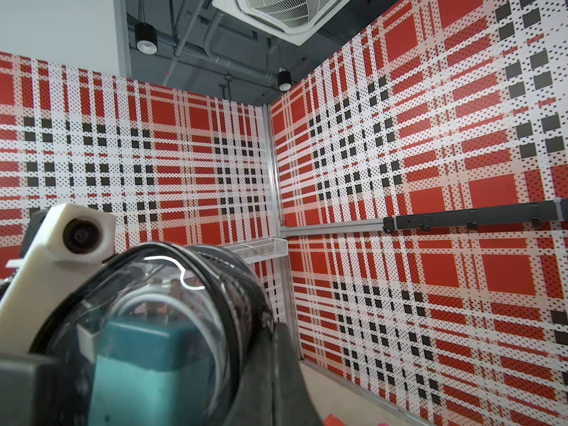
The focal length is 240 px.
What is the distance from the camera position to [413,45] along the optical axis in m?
0.56

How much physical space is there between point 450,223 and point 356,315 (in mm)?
390

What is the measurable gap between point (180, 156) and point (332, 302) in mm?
679

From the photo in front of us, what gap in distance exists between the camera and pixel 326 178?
778 millimetres

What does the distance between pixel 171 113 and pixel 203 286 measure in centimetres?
81.9

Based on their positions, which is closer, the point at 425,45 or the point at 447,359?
the point at 425,45

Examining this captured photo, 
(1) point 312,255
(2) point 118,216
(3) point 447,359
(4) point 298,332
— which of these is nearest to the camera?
(3) point 447,359

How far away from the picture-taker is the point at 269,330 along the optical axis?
91mm

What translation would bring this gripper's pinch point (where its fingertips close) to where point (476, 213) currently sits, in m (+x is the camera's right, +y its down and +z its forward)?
(0.366, -0.048, 0.379)

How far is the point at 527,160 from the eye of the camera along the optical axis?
0.45m

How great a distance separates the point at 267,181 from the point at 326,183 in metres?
0.28

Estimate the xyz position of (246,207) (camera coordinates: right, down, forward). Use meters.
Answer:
(-0.143, -0.021, 0.894)

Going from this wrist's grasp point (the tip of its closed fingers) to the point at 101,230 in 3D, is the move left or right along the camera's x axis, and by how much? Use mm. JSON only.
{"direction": "left", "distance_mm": 116}

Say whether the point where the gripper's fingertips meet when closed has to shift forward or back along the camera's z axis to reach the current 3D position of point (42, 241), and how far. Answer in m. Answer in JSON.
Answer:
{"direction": "forward", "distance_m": 0.034}

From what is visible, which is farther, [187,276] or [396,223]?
[396,223]

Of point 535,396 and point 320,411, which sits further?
point 320,411

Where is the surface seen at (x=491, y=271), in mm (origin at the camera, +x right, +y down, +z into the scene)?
(412, 109, 505)

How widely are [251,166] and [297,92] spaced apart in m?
0.30

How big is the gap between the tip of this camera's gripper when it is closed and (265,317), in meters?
0.01

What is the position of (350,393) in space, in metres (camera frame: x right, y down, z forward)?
(0.187, 0.484, 0.707)

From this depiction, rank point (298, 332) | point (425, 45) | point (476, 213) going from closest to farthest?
1. point (476, 213)
2. point (425, 45)
3. point (298, 332)

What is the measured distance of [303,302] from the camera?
3.030 feet

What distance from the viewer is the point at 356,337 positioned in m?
0.77

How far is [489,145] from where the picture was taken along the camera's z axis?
480 mm

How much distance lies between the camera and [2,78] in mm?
516

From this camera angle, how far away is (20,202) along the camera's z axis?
0.52m

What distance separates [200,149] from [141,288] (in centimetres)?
79.2
